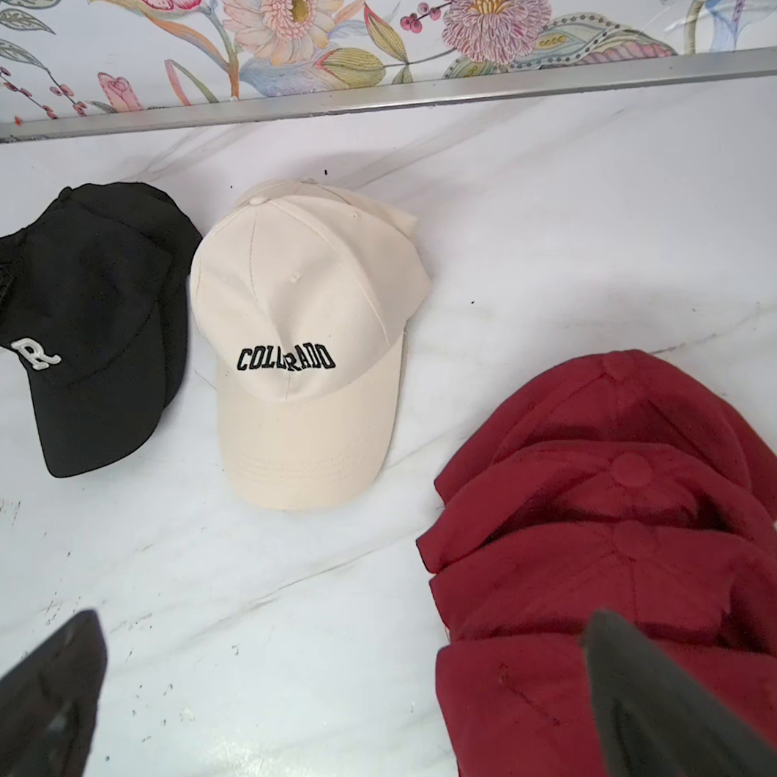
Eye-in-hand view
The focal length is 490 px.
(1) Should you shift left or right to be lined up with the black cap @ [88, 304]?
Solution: left
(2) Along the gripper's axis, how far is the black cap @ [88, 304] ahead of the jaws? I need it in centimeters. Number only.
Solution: 36.8
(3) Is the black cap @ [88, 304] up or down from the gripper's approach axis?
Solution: down
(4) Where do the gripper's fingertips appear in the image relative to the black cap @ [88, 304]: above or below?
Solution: below
